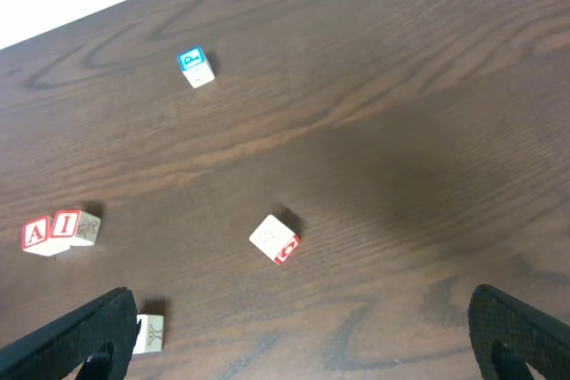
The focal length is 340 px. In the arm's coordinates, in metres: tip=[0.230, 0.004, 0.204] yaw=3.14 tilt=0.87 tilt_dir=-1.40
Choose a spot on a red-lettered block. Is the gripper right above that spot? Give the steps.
Red-lettered block: pixel (39, 244)
Going straight down, the gripper lands at: (350, 334)
Gap right in the image ≈ -0.307 m
Gap up in the image ≈ 0.082 m
Image right, in the arm's axes = (cos(yaw), sin(yaw)) = (cos(3.14), sin(3.14)) = (-1.000, 0.002)
Image up, in the arm's axes = (-sin(yaw), cos(yaw)) = (-0.002, -1.000)
Move = gap right * image right + gap up * image up = -0.307 * (-1.000, 0.002) + 0.082 * (-0.002, -1.000) = (0.307, -0.083) m
Goal = tip + move = (0.230, 0.004) + (0.307, -0.083) = (0.537, -0.079) m
Length of the move = sqrt(0.307^2 + (-0.083)^2) = 0.318 m
Lined up (within 0.02 m)? 0.318 >= 0.02, so no
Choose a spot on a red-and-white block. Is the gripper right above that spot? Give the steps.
Red-and-white block: pixel (273, 238)
Going straight down, the gripper lands at: (350, 334)
Gap right in the image ≈ -0.059 m
Gap up in the image ≈ 0.077 m
Image right, in the arm's axes = (cos(yaw), sin(yaw)) = (cos(3.14), sin(3.14)) = (-1.000, 0.002)
Image up, in the arm's axes = (-sin(yaw), cos(yaw)) = (-0.002, -1.000)
Move = gap right * image right + gap up * image up = -0.059 * (-1.000, 0.002) + 0.077 * (-0.002, -1.000) = (0.059, -0.077) m
Goal = tip + move = (0.230, 0.004) + (0.059, -0.077) = (0.289, -0.073) m
Length of the move = sqrt(0.059^2 + (-0.077)^2) = 0.097 m
Lined up (within 0.02 m)? 0.097 >= 0.02, so no
